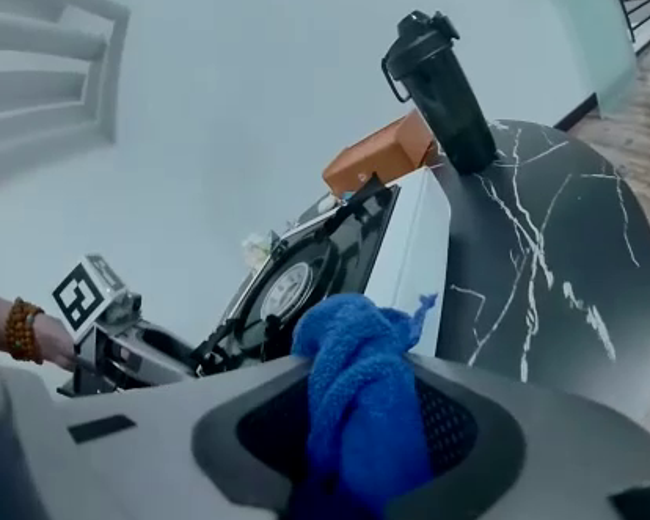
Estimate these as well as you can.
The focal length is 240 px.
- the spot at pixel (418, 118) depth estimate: 43.8 cm
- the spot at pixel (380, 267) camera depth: 15.1 cm
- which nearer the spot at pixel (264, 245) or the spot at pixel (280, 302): the spot at pixel (280, 302)
